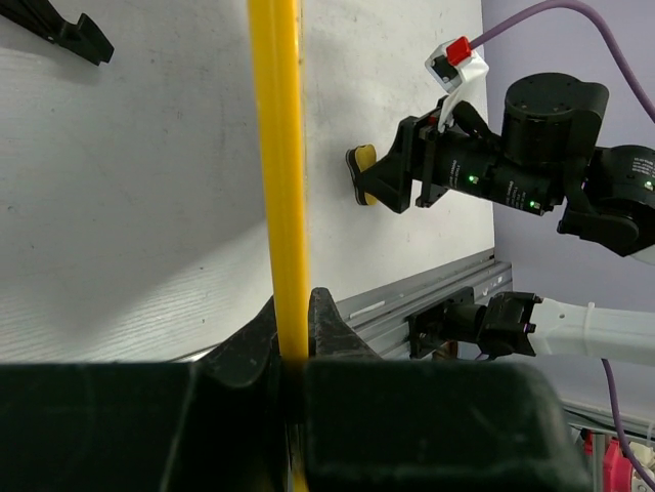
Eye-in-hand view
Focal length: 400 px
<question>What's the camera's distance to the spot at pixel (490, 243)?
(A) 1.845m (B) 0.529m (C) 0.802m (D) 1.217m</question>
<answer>C</answer>
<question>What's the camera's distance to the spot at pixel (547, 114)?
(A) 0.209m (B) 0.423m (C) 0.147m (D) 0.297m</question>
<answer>D</answer>
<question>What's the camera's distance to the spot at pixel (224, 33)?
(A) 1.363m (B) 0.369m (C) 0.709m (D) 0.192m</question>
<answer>B</answer>
